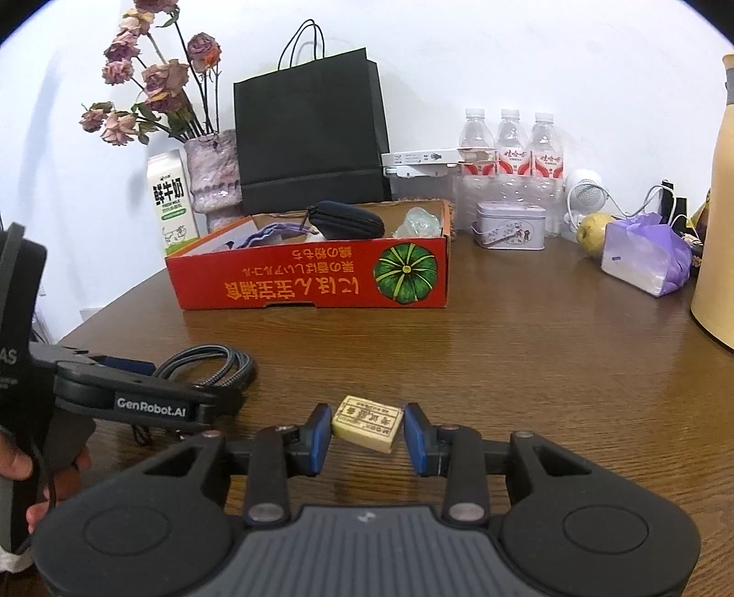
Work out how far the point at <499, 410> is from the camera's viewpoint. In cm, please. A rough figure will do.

20cm

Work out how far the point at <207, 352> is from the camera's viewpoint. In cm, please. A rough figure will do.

28cm

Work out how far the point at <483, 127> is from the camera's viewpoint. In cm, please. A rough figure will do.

48cm

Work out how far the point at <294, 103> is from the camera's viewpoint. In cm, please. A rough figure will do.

45cm

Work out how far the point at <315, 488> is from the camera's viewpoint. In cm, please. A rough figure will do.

16cm

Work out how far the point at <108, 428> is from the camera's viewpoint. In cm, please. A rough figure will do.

20cm

